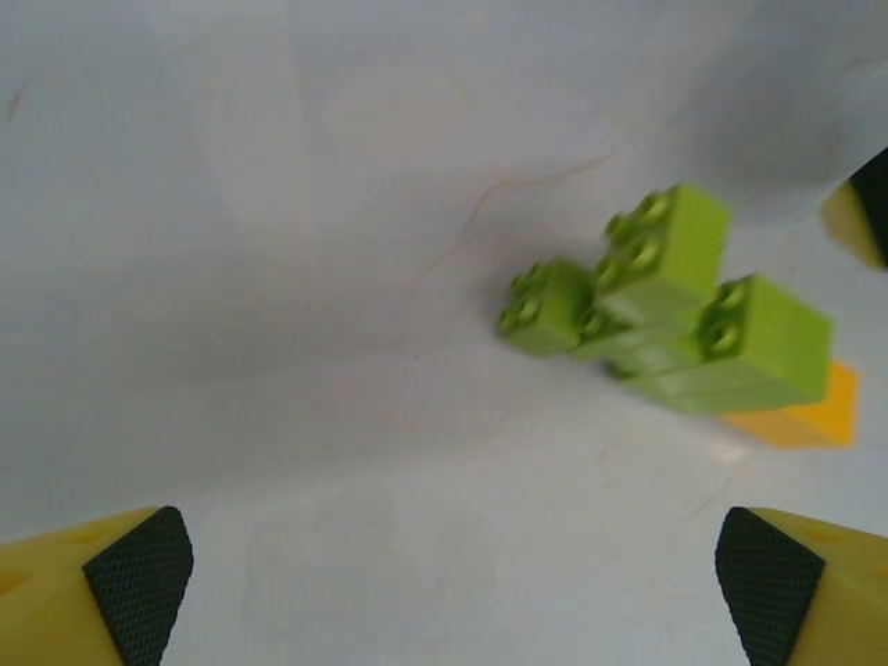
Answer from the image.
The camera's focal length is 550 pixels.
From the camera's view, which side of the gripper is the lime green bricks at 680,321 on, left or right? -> right
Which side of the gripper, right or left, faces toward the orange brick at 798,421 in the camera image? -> right
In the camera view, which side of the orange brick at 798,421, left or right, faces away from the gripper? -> right
